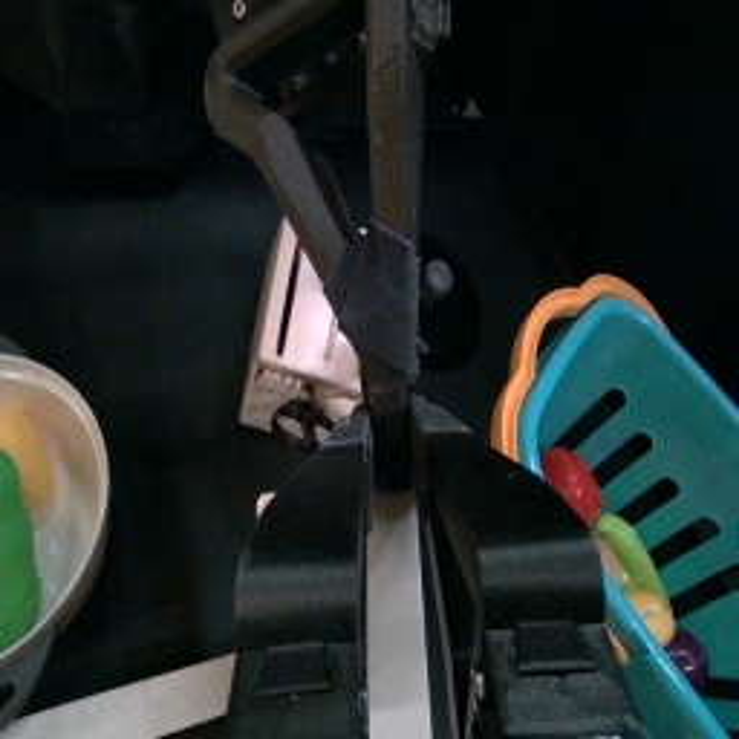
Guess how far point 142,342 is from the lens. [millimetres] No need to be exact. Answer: 309
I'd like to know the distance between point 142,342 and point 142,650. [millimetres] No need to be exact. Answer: 149
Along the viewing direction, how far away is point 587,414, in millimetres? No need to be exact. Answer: 369
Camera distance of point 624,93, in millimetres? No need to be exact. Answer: 405
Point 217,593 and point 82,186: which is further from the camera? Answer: point 82,186
